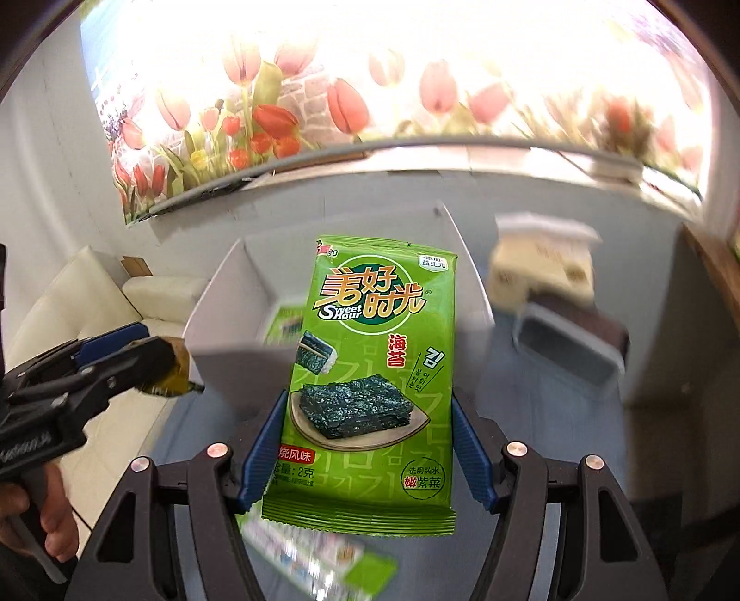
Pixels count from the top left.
gripper opening for the green seaweed packet at pixel (x=374, y=370):
6.5 cm.
the green seaweed packet at pixel (x=374, y=370) distance from viewpoint:
11.3 cm.
camera proximity the grey tray at pixel (x=569, y=351) vs the cream box at pixel (x=541, y=263):
The grey tray.
